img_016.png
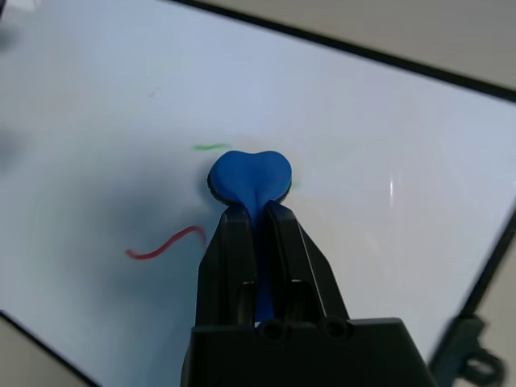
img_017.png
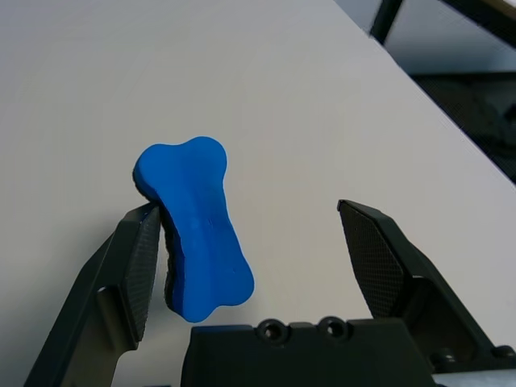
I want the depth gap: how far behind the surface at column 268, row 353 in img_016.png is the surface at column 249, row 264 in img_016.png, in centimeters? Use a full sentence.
The surface at column 249, row 264 in img_016.png is farther from the camera than the surface at column 268, row 353 in img_016.png by 3 cm.

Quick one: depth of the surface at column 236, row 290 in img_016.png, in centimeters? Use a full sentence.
Measured from the camera, the surface at column 236, row 290 in img_016.png is 8 cm away.

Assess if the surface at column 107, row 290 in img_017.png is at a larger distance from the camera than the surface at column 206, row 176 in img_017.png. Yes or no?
no

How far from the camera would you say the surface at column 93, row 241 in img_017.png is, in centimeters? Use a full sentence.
The distance from the camera to the surface at column 93, row 241 in img_017.png comes out to 20 cm.

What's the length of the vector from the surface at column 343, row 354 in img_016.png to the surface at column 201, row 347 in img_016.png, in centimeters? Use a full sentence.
Measured point to point, the surface at column 343, row 354 in img_016.png and the surface at column 201, row 347 in img_016.png are 3 cm apart.

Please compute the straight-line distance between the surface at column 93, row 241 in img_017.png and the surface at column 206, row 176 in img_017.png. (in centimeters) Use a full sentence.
The 3D distance between the surface at column 93, row 241 in img_017.png and the surface at column 206, row 176 in img_017.png comes to 11 cm.

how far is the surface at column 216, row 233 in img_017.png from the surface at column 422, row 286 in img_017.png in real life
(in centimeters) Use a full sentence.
In the real scene, the surface at column 422, row 286 in img_017.png and the surface at column 216, row 233 in img_017.png are separated by 8 cm, point to point.

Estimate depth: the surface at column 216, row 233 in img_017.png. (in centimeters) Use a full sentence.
From the lens, the surface at column 216, row 233 in img_017.png is about 13 cm away.

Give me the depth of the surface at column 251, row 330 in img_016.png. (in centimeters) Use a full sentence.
Relative to the camera, the surface at column 251, row 330 in img_016.png sits at a depth of 7 cm.

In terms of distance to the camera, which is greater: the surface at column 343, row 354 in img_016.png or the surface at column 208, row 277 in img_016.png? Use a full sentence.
Between the surface at column 343, row 354 in img_016.png and the surface at column 208, row 277 in img_016.png, the more distant from the lens is the surface at column 208, row 277 in img_016.png.

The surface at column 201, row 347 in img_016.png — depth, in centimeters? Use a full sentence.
The distance from the camera to the surface at column 201, row 347 in img_016.png comes out to 6 cm.

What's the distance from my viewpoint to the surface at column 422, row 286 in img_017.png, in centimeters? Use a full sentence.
The camera is separated from the surface at column 422, row 286 in img_017.png by 8 cm.

